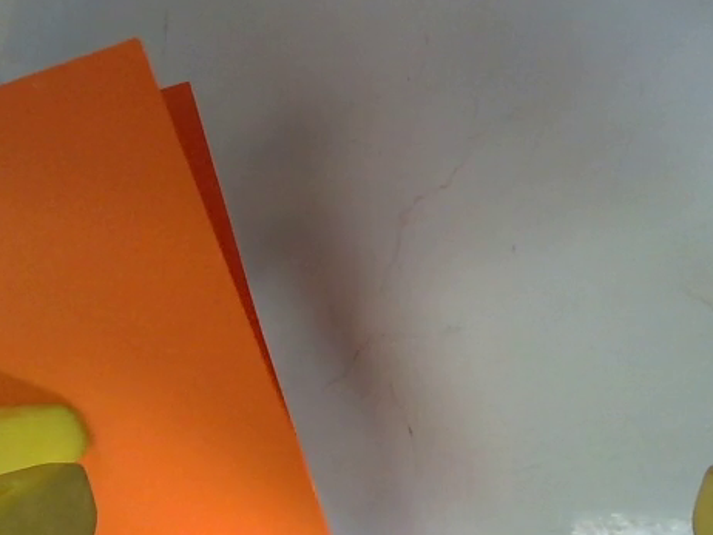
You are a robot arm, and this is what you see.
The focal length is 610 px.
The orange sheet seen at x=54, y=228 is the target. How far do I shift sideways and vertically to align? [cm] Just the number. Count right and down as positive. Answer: (-9.3, -1.0)
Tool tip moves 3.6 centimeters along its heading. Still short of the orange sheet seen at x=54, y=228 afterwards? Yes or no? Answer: Yes
